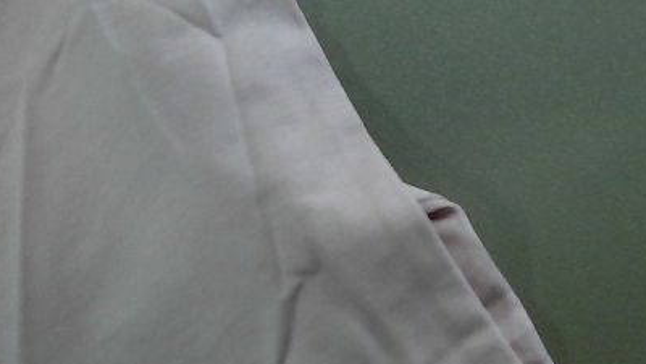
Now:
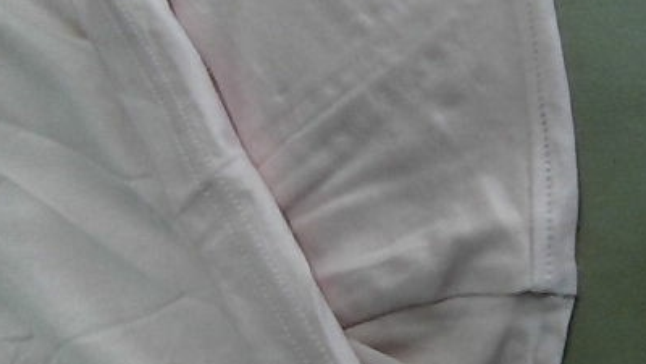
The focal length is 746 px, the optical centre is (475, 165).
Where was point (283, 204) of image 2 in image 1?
out of view
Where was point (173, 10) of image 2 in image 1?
out of view
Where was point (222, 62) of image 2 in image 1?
out of view
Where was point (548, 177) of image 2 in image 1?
out of view
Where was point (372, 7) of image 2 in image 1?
out of view
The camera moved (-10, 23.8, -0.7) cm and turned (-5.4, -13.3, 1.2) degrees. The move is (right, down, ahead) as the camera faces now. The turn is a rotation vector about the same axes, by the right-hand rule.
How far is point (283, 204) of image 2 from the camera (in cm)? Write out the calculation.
In image 1: out of view, so can't triangulate
Depth ≈ 21.5 cm
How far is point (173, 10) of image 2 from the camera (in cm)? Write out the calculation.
In image 1: out of view, so can't triangulate
Depth ≈ 23.6 cm
